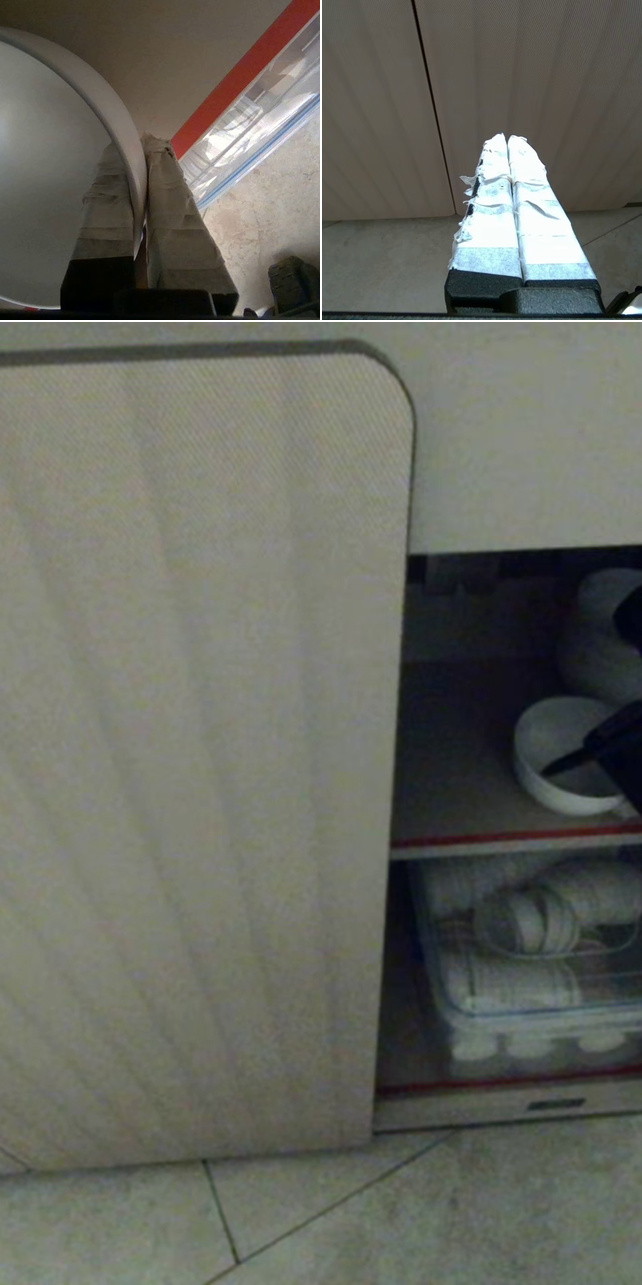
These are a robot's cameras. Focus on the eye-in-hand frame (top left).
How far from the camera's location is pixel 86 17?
5.33 inches

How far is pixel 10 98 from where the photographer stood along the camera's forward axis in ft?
0.440

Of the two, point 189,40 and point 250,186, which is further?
point 250,186

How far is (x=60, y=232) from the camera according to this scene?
15.6cm

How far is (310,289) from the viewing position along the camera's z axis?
58.9 cm

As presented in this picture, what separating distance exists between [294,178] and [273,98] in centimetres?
38.0

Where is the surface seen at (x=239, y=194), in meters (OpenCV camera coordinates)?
(0.179, 0.080, 0.697)

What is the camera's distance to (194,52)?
13.3 centimetres

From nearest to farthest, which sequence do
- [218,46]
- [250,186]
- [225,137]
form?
[218,46] → [225,137] → [250,186]

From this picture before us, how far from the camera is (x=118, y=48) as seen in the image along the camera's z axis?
0.140 metres

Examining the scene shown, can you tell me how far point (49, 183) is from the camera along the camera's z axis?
156 mm

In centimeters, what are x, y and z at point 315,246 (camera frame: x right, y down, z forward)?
(33.4, 18.9, 68.3)

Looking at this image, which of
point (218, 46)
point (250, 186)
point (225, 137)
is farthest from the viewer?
point (250, 186)

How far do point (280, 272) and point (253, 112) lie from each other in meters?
0.460

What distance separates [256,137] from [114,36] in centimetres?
23.3

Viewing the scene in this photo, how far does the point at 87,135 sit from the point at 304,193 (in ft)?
2.017

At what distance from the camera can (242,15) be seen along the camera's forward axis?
4.88 inches

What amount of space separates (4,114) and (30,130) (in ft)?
0.051

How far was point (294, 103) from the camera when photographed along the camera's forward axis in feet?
1.013

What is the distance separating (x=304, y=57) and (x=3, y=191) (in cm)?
29.5

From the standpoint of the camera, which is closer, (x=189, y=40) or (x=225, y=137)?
(x=189, y=40)

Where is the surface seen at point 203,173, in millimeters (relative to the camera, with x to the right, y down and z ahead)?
(51, 17, 364)

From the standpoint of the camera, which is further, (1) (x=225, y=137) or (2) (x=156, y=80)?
(1) (x=225, y=137)
